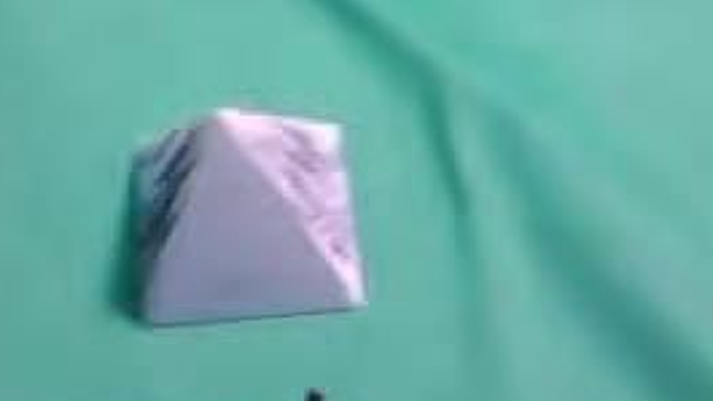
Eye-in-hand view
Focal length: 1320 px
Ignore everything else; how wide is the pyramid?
Roughly 6.5 centimeters.
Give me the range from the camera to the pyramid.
About 34.4 centimeters from the camera.
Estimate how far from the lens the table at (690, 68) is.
The camera is 39.8 centimeters from the table.
